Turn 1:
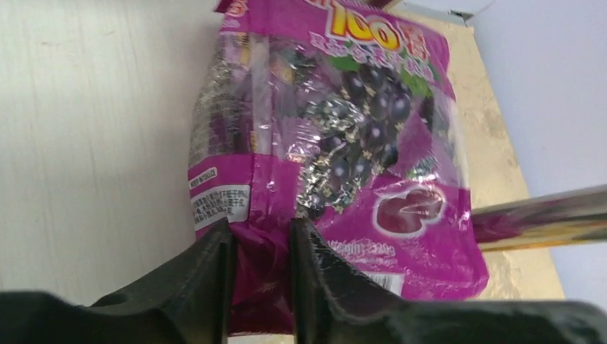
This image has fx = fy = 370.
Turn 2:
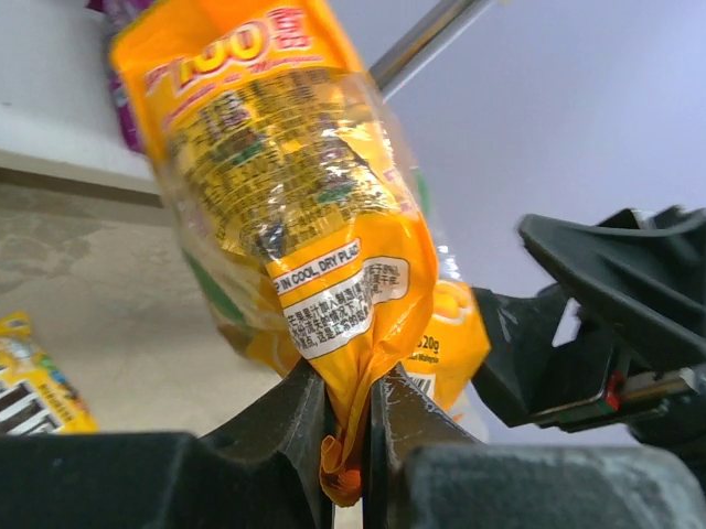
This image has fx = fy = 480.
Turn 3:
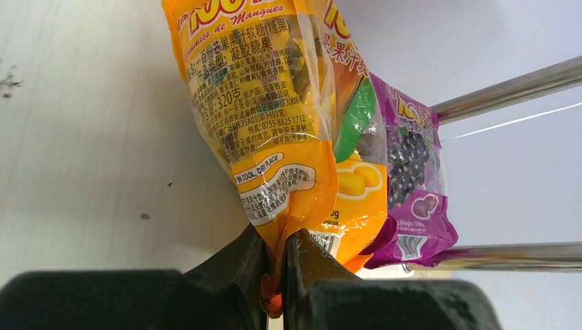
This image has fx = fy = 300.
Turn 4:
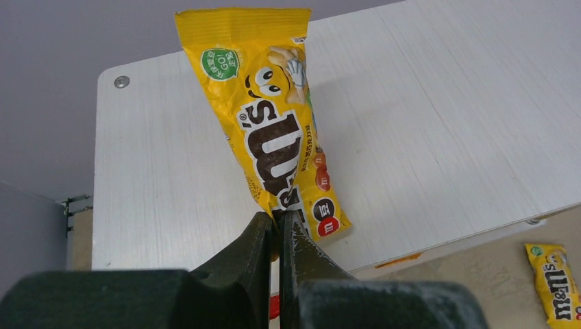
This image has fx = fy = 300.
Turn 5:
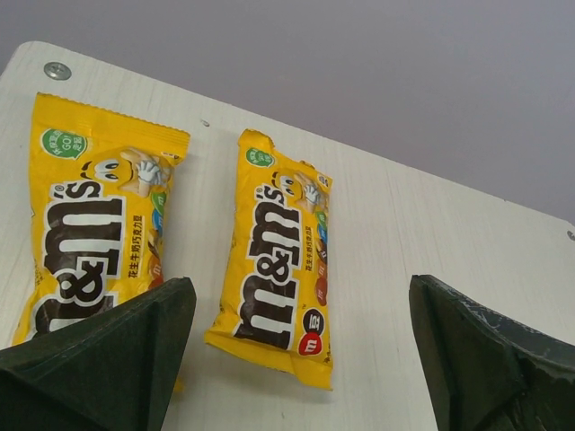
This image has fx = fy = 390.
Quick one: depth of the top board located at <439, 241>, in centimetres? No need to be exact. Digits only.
28
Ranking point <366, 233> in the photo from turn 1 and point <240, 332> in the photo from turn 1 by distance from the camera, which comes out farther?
point <366, 233> in the photo from turn 1
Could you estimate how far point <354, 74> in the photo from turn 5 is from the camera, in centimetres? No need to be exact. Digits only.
36
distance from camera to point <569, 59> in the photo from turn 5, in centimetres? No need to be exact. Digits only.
34
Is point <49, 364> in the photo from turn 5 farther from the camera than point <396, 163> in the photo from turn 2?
no
